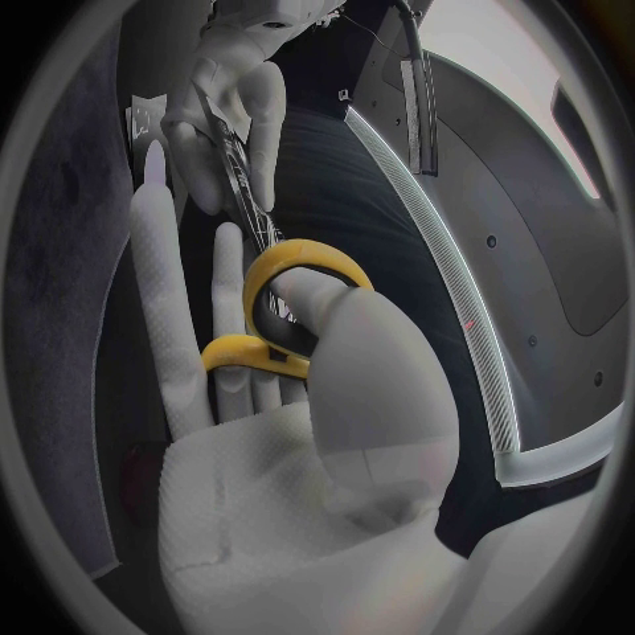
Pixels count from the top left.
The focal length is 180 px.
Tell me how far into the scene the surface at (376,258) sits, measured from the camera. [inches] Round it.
Approximately 42 inches.
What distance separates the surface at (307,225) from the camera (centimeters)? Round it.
Estimated at 95 centimeters.
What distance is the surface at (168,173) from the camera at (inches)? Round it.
I'd say 9 inches.
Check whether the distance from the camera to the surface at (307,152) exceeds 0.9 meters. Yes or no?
Yes
